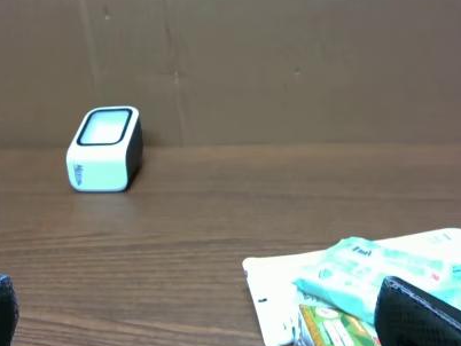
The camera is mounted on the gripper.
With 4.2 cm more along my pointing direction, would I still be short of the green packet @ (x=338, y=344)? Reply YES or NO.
YES
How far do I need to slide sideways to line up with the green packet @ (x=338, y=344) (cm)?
8.7 cm to the right
